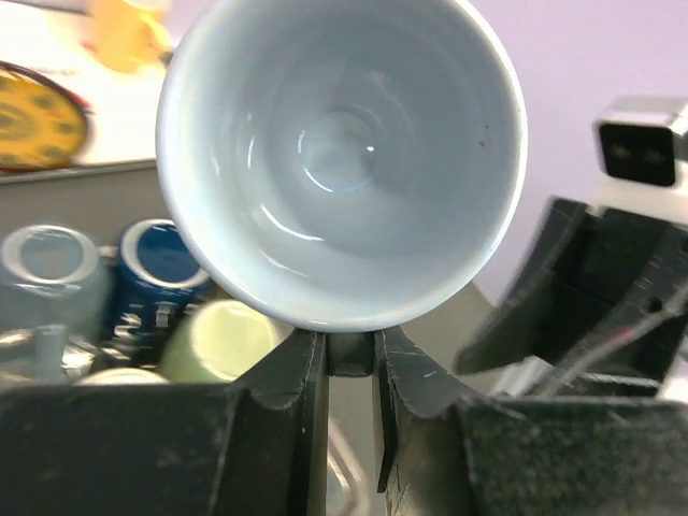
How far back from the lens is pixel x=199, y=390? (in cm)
Approximately 3.5 centimetres.

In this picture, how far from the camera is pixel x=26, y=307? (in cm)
Close to 26.4 centimetres.

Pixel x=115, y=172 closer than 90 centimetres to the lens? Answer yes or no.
Yes

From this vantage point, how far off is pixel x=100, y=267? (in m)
Estimated at 0.290 metres.

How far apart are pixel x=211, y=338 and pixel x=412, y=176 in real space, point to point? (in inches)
About 9.8 inches, straight-line.

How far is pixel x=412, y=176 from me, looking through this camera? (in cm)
Close to 13.5 centimetres.

